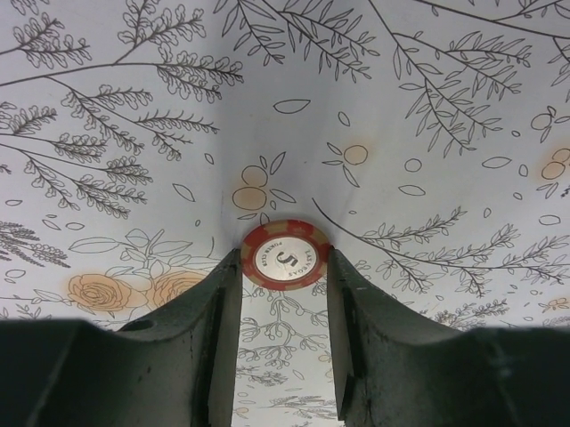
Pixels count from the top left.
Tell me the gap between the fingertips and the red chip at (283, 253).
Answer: 5 mm
